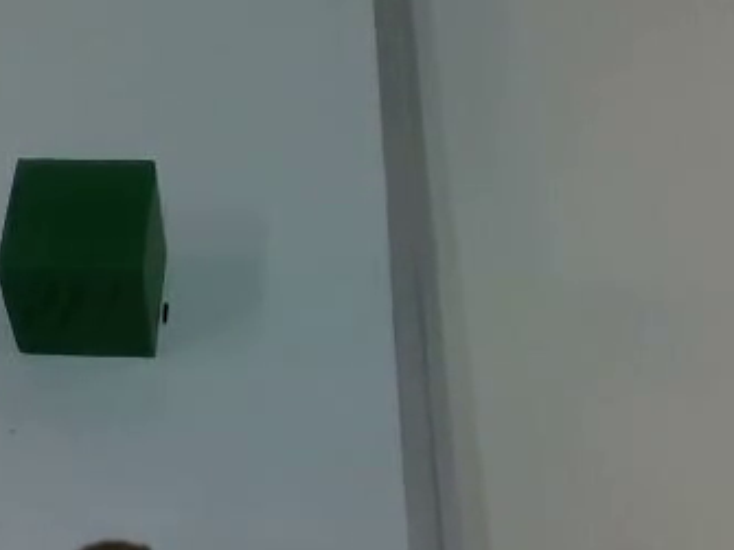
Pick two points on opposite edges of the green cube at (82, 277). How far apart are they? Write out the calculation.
Physical size ≈ 6.7 cm
Opposite edges: (82, 161), (82, 353)
Size in pixels = 353 - 161 = 192 px
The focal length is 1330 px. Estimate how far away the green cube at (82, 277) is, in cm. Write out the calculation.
Distance = focal length × physical size / size in pixels = 1330 × 6.7 / 192 = 46.4 cm
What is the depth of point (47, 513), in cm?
42.9
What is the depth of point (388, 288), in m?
0.479
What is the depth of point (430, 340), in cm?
46.4
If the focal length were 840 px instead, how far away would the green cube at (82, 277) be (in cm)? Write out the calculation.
Distance = focal length × physical size / size in pixels = 840 × 6.7 / 192 = 29.3 cm
